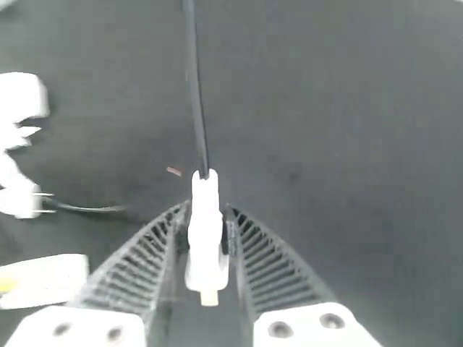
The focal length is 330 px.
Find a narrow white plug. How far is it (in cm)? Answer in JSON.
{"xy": [204, 217], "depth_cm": 11.7}
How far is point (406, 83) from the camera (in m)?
0.305
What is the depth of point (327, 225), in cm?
26.1
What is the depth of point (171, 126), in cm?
27.0
